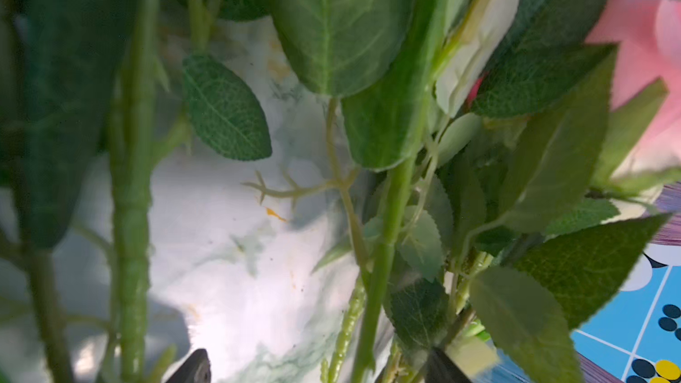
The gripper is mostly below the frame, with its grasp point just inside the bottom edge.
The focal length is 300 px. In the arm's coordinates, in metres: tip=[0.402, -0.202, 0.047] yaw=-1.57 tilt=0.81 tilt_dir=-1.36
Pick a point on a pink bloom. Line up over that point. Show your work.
Pink bloom: pixel (657, 23)
Spot straight below the gripper: (251, 314)
Error right in the picture ≈ 0.090 m
Error up in the picture ≈ 0.095 m
Picture right, in the arm's axes = (cos(yaw), sin(yaw)) = (cos(-1.57), sin(-1.57)) = (0.001, -1.000)
Picture up, in the arm's axes = (-sin(yaw), cos(yaw)) = (1.000, 0.001)
Move = error right * picture right + error up * picture up = 0.090 * (0.001, -1.000) + 0.095 * (1.000, 0.001) = (0.095, -0.090) m
New position = tip + move = (0.402, -0.202) + (0.095, -0.090) = (0.497, -0.292) m
Distance to move = sqrt(0.095^2 + (-0.090)^2) = 0.131 m
Lined up already (within 0.02 m)? 0.131 >= 0.02, so no
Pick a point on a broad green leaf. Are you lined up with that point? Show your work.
Broad green leaf: pixel (582, 264)
Spot straight below the gripper: (251, 314)
Error right in the picture ≈ 0.075 m
Error up in the picture ≈ 0.024 m
Picture right, in the arm's axes = (cos(yaw), sin(yaw)) = (cos(-1.57), sin(-1.57)) = (0.001, -1.000)
Picture up, in the arm's axes = (-sin(yaw), cos(yaw)) = (1.000, 0.001)
Move = error right * picture right + error up * picture up = 0.075 * (0.001, -1.000) + 0.024 * (1.000, 0.001) = (0.024, -0.075) m
New position = tip + move = (0.402, -0.202) + (0.024, -0.075) = (0.426, -0.277) m
Distance to move = sqrt(0.024^2 + (-0.075)^2) = 0.079 m
Lined up (within 0.02 m)? 0.079 >= 0.02, so no
